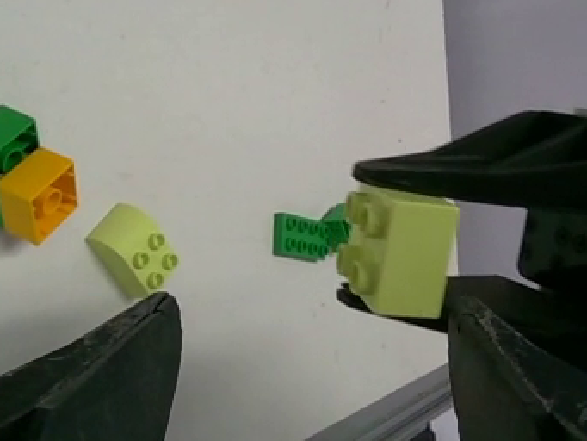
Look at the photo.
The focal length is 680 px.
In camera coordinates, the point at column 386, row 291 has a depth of 18.1cm.
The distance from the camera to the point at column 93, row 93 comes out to 39.2cm.
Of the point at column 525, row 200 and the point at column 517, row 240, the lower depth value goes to the point at column 525, row 200.
